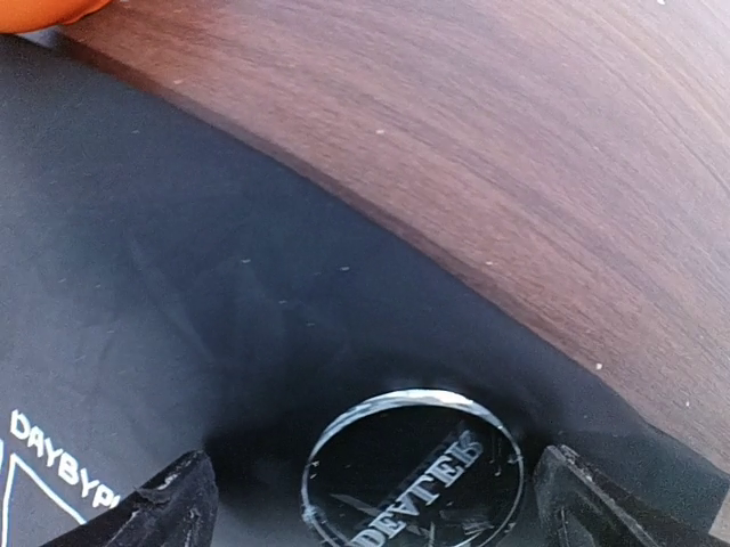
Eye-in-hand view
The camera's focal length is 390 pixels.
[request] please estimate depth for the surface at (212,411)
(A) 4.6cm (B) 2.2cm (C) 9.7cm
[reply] (C) 9.7cm
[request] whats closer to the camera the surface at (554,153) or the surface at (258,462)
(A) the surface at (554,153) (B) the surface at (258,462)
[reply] (B) the surface at (258,462)
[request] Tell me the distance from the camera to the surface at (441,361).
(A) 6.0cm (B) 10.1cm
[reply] (B) 10.1cm
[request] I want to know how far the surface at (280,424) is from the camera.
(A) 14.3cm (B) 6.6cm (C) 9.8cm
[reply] (C) 9.8cm
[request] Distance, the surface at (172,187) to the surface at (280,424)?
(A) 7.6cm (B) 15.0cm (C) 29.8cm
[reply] (A) 7.6cm
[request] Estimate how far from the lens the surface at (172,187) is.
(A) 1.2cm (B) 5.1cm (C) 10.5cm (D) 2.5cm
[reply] (C) 10.5cm
